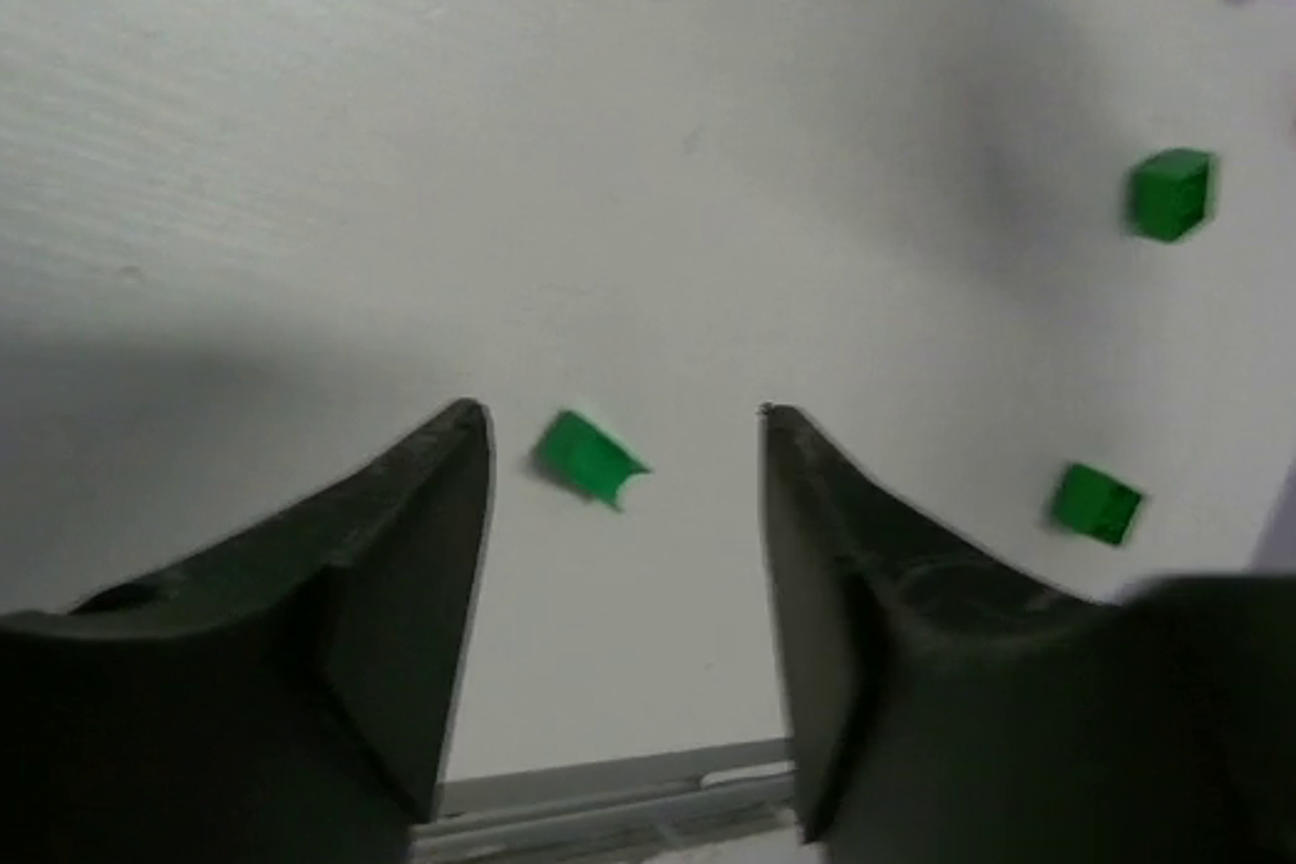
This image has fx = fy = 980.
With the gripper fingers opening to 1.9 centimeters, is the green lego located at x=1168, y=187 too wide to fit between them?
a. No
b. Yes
b.
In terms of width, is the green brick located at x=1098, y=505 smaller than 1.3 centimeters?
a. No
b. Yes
a.
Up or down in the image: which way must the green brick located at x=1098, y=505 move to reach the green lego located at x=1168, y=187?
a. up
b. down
a.
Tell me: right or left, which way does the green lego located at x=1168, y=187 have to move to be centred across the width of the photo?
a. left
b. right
a.
